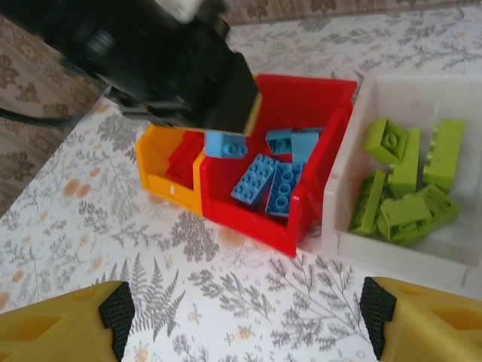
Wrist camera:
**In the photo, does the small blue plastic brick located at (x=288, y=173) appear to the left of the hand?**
No.

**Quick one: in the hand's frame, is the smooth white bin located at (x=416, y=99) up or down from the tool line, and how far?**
2.3 cm up.

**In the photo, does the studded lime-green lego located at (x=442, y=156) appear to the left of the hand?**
No.

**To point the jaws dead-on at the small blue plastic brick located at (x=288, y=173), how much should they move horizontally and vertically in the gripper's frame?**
5.2 cm right, 6.1 cm down.

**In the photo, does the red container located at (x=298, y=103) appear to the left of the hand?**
No.

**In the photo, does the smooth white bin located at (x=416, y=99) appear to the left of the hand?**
No.

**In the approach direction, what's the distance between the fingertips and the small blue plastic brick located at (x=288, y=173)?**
23.5 cm.

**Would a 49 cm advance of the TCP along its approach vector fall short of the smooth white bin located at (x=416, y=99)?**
No.

